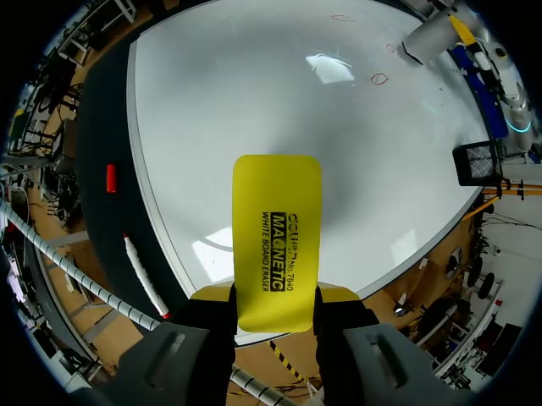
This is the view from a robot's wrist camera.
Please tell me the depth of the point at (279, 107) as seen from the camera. about 0.18 metres
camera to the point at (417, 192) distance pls about 0.19 metres
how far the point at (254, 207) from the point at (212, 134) about 0.13 metres
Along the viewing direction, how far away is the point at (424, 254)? about 0.20 metres
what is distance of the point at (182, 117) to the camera about 0.17 metres
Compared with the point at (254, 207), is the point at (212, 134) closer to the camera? no
